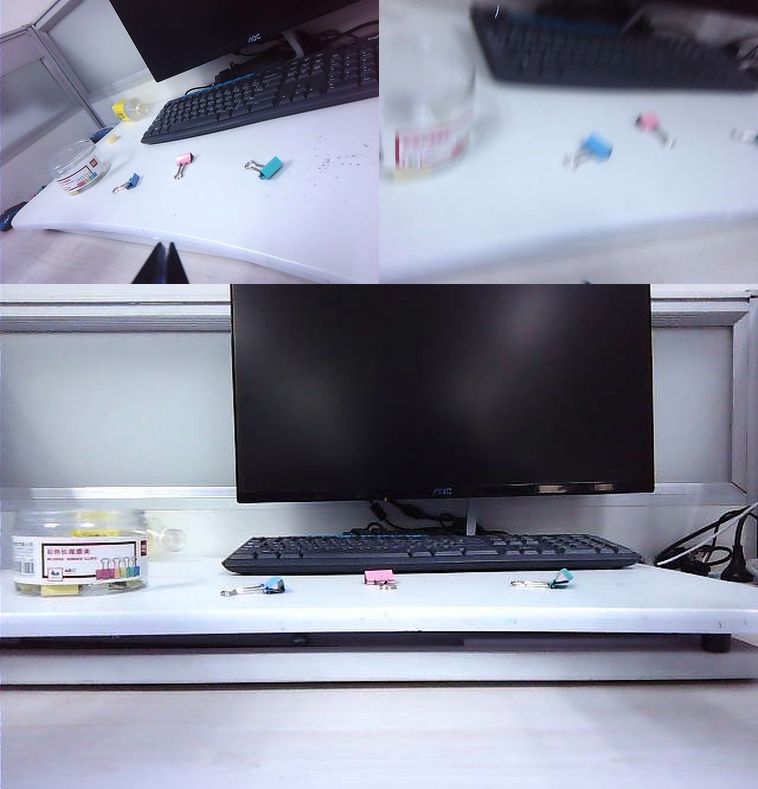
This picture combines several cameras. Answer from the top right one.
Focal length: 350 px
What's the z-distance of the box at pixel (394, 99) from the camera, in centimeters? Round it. 20 centimeters
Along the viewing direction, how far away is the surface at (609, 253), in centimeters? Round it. 30 centimeters
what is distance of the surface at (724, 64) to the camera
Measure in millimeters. 554 millimeters
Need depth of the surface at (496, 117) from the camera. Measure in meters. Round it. 0.32 meters
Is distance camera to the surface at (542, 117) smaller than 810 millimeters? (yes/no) yes
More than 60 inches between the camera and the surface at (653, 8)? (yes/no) no
